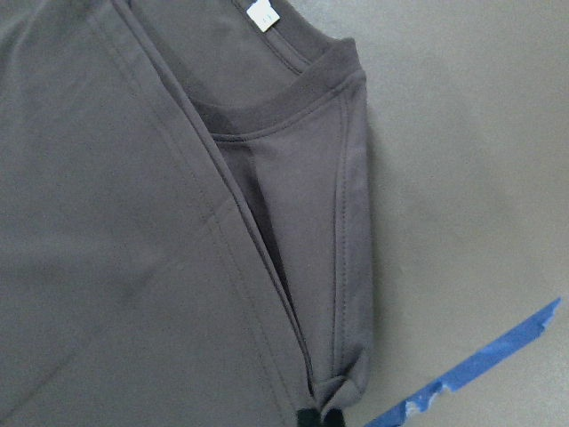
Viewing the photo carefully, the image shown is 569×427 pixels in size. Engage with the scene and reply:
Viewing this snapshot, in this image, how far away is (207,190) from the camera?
238 millimetres

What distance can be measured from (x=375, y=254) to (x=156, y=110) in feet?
0.52

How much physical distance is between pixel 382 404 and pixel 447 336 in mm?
49

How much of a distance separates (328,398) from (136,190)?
0.17 meters

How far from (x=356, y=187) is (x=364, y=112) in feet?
0.14

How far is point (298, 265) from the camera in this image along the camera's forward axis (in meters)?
0.21

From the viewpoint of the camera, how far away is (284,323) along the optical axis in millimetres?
209

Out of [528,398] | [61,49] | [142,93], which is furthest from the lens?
[61,49]

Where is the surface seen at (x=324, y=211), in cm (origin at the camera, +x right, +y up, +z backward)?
(2.0, 0.0, -20.9)

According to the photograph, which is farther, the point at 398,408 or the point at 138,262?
the point at 138,262

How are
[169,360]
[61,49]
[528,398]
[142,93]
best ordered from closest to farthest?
[528,398] → [169,360] → [142,93] → [61,49]

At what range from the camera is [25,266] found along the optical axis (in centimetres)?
26.0

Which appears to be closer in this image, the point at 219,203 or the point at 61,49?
the point at 219,203

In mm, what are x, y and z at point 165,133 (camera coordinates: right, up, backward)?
(-73, 48, -251)

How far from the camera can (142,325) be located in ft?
0.79

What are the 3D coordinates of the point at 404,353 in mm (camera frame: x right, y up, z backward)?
(62, -74, -215)

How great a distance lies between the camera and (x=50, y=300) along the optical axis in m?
0.26

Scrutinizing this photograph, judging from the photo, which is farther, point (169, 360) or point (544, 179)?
point (169, 360)

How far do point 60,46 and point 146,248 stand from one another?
156mm

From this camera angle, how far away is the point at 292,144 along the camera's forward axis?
0.748 ft

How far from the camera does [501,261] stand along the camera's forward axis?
0.21 m

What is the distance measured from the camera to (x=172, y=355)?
23.4cm

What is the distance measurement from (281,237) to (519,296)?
0.12m
